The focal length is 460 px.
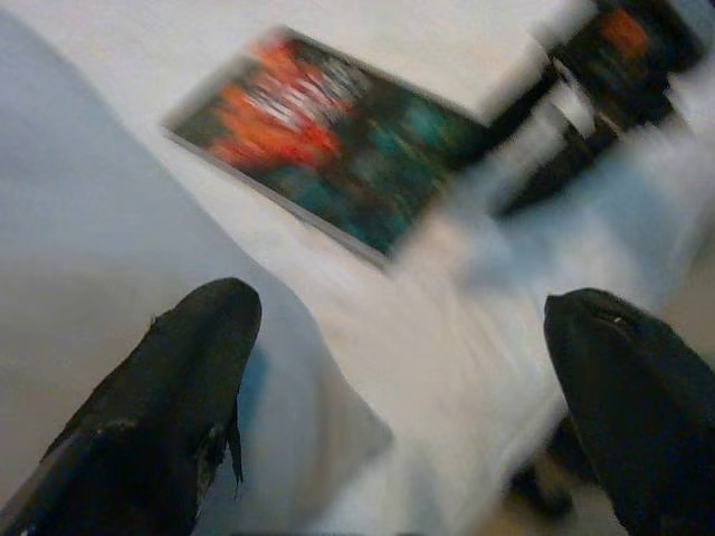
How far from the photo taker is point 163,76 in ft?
1.272

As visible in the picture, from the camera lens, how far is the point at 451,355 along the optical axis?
28.3cm

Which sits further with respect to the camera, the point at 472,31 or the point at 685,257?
the point at 472,31

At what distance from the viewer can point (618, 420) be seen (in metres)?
0.076

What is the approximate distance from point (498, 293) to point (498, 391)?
63 millimetres

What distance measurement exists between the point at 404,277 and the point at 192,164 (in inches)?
6.93

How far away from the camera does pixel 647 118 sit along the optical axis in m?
0.216

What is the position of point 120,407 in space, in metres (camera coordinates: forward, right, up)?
(0.061, -0.032, -0.018)

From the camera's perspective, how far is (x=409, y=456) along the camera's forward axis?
0.832 feet

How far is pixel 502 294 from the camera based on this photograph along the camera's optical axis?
0.999ft

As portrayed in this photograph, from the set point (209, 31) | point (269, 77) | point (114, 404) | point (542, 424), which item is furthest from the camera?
point (209, 31)

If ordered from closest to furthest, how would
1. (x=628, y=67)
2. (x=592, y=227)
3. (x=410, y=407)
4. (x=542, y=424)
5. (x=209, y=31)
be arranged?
(x=628, y=67), (x=410, y=407), (x=542, y=424), (x=592, y=227), (x=209, y=31)

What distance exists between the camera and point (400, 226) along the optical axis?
31.0 centimetres

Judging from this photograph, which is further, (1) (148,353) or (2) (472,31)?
(2) (472,31)

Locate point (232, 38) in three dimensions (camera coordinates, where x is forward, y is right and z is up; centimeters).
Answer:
(41.5, -11.7, 21.0)

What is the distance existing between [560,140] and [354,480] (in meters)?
0.205

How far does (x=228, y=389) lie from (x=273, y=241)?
0.227 meters

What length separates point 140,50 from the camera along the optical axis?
40.6 centimetres

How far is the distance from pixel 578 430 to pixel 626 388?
0.016 meters

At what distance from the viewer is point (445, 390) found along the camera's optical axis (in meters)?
0.274

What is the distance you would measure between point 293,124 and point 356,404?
0.211 m

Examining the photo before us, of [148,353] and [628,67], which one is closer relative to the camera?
[148,353]

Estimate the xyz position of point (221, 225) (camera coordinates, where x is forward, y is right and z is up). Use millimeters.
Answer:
(310, -95, 31)
